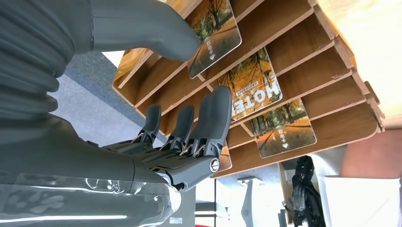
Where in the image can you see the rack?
[308, 51]

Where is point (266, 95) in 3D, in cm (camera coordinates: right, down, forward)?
(4.5, -1.4, 14.0)

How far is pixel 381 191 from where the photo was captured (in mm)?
339

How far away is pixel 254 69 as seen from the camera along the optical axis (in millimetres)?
151

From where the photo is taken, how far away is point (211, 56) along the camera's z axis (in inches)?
5.33

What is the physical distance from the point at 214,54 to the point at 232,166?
112 millimetres

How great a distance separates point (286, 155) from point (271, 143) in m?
0.019

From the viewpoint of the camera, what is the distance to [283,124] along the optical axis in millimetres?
162

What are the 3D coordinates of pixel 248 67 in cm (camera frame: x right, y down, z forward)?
(3.7, -3.7, 15.4)

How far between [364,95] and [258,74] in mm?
68

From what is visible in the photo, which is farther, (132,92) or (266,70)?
(132,92)

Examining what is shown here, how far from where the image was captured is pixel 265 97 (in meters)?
0.140

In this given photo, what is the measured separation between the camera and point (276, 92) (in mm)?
135

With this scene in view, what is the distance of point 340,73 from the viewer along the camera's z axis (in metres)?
0.127

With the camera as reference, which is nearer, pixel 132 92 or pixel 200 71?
pixel 200 71

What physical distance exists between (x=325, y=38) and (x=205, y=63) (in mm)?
74

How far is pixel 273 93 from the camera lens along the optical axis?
0.447 feet
